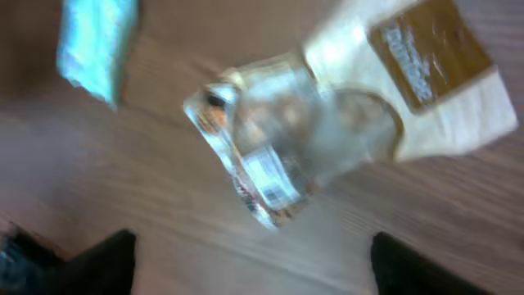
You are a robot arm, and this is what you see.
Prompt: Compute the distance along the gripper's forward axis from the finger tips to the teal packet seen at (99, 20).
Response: 228 mm.

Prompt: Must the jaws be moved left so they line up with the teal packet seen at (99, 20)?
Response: Yep.

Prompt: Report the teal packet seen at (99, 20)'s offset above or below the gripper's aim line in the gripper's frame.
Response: 76 mm up.

